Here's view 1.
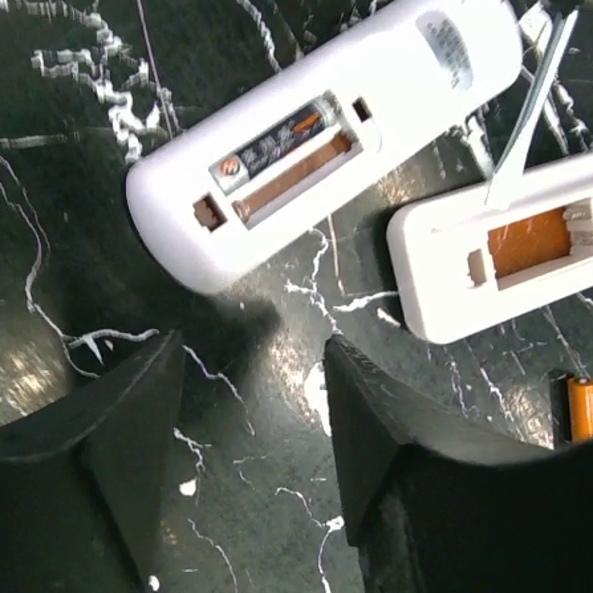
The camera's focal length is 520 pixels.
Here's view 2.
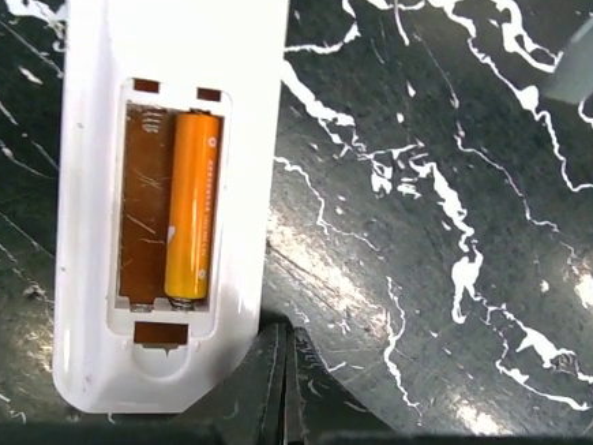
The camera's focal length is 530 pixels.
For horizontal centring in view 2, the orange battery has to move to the right.
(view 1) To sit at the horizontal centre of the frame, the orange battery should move left.
